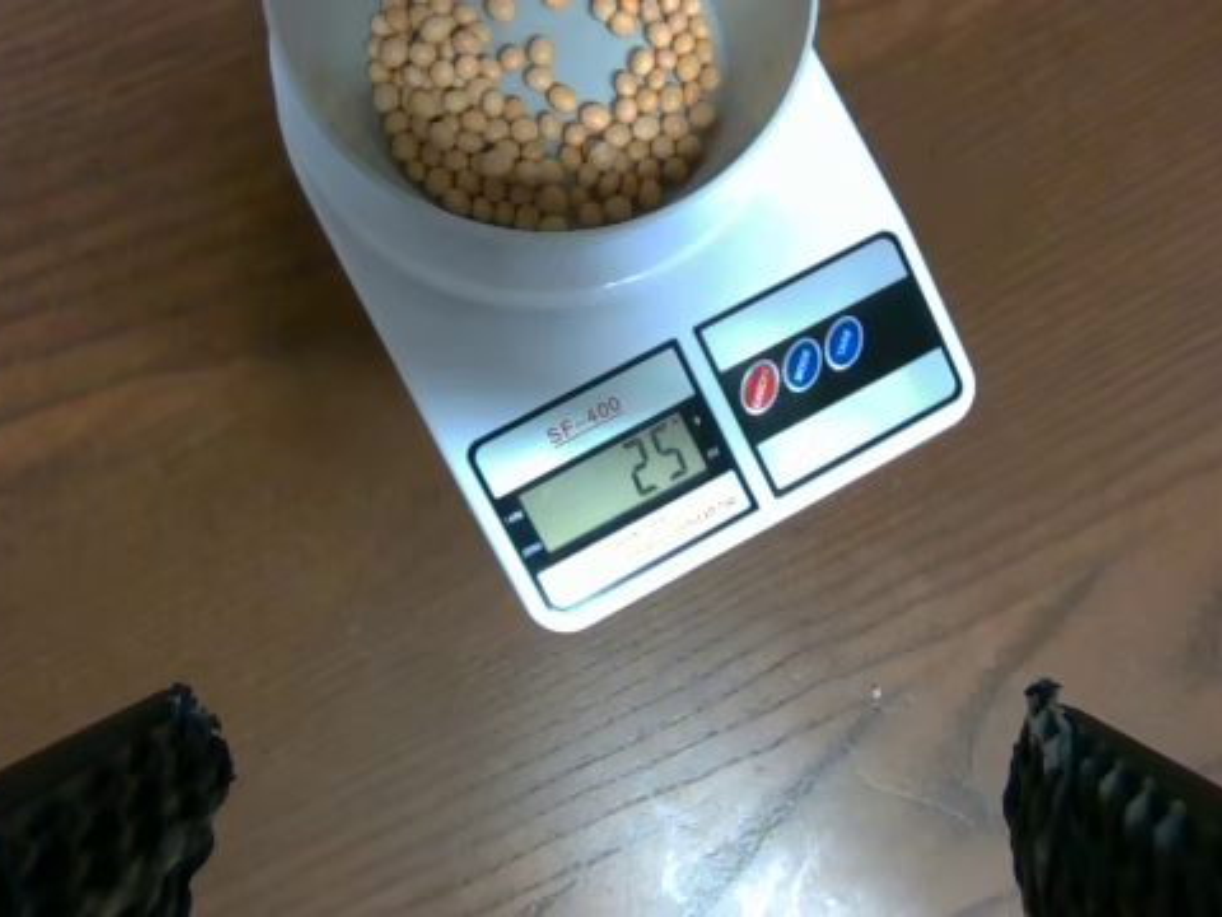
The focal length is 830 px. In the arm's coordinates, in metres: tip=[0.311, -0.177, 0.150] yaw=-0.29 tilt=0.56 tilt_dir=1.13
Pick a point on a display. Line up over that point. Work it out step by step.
Display: at (653, 462)
Where the gripper would land: (571, 623)
Gap right in the picture ≈ 0.023 m
Gap up in the picture ≈ 0.046 m
Picture right, in the arm's axes = (cos(yaw), sin(yaw)) = (cos(-0.29), sin(-0.29)) = (0.958, -0.286)
Picture up, in the arm's axes = (-sin(yaw), cos(yaw)) = (0.286, 0.958)
Move = gap right × picture right + gap up × picture up = 0.023 × (0.958, -0.286) + 0.046 × (0.286, 0.958) = (0.035, 0.037) m
New position = tip + move = (0.311, -0.177) + (0.035, 0.037) = (0.346, -0.140) m
Distance to move = √(0.035² + 0.037²) = 0.051 m
Lined up before the move (within 0.02 m)? 0.051 ≥ 0.02, so no
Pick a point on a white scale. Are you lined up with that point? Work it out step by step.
White scale: at (653, 411)
Where the gripper would land: (571, 623)
Gap right in the picture ≈ 0.023 m
Gap up in the picture ≈ 0.061 m
Picture right, in the arm's axes = (cos(yaw), sin(yaw)) = (cos(-0.29), sin(-0.29)) = (0.958, -0.286)
Picture up, in the arm's axes = (-sin(yaw), cos(yaw)) = (0.286, 0.958)
Move = gap right × picture right + gap up × picture up = 0.023 × (0.958, -0.286) + 0.061 × (0.286, 0.958) = (0.039, 0.052) m
New position = tip + move = (0.311, -0.177) + (0.039, 0.052) = (0.350, -0.125) m
Distance to move = √(0.039² + 0.052²) = 0.065 m
Lined up (within 0.02 m)? 0.065 ≥ 0.02, so no
